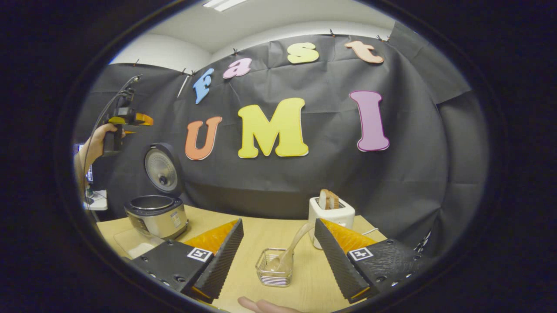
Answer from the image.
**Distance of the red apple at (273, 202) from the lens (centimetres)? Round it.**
Can't see any red apple

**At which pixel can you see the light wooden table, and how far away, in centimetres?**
(261, 234), 51 cm

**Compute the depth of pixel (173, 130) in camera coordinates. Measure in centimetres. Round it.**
~91 cm

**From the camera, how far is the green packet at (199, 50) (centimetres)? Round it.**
Not found

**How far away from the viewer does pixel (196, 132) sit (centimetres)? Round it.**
~82 cm

